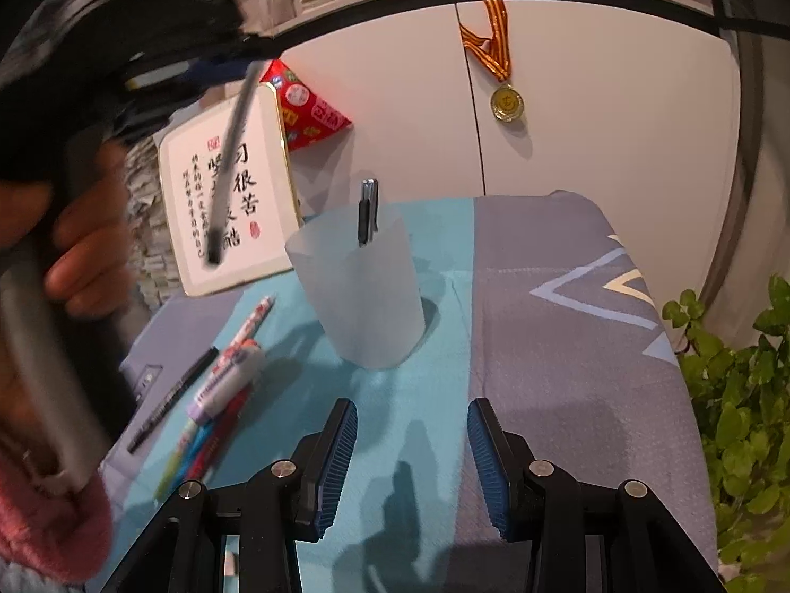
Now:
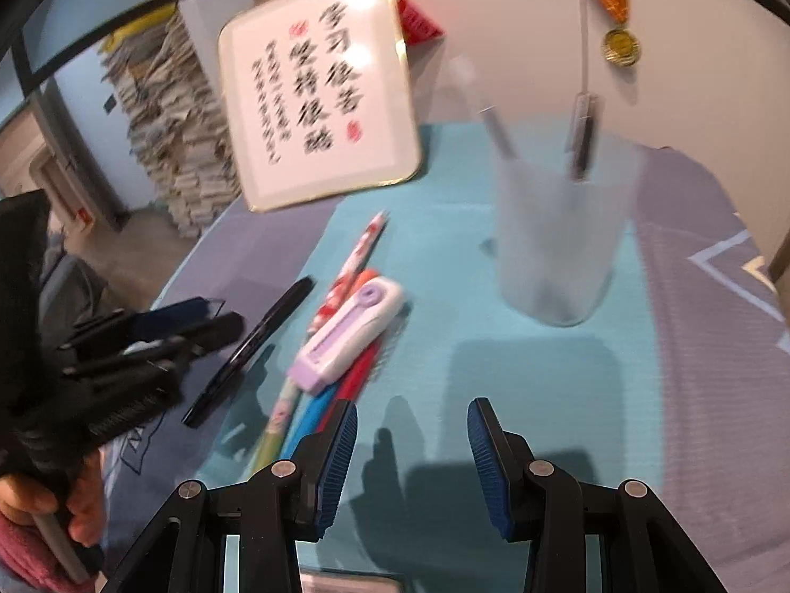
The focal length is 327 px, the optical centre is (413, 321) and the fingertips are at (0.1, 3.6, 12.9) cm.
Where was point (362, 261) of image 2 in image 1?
[248, 335]
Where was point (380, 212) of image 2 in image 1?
[268, 295]
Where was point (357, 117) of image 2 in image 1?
[256, 217]
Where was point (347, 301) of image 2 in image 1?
[229, 361]
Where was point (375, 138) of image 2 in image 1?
[269, 234]
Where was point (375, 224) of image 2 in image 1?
[262, 305]
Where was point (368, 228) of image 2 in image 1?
[257, 308]
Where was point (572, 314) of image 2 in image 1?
[386, 360]
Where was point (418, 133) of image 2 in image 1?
[301, 226]
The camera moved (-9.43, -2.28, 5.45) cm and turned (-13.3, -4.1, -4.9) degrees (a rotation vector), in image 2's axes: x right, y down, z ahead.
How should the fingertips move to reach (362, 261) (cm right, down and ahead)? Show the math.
Match in image 1: (248, 335)
Lens distortion: too large to triangulate
Depth by eye ~ 22.3 cm
Right of the camera = (x - centre x) * depth / focal length = (362 - 413) * 22.3 / 327 = -3.5 cm
Down from the camera = (y - centre y) * depth / focal length = (261 - 321) * 22.3 / 327 = -4.1 cm
Offset = (right, down, depth) - fingertips = (-3.5, -4.1, 22.3) - (0.1, 3.6, 12.9) = (-3.6, -7.7, 9.4) cm
If I closed now, would that point be between the fingertips? no
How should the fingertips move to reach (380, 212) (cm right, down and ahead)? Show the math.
Match in image 1: (268, 295)
Lens distortion: too large to triangulate
Depth by eye ~ 25.4 cm
Right of the camera ~ -2.7 cm
Down from the camera ~ -8.8 cm
Offset = (right, down, depth) - fingertips = (-2.7, -8.8, 25.4) - (0.1, 3.6, 12.9) = (-2.8, -12.4, 12.5) cm
If I closed now, would that point be between the fingertips? no
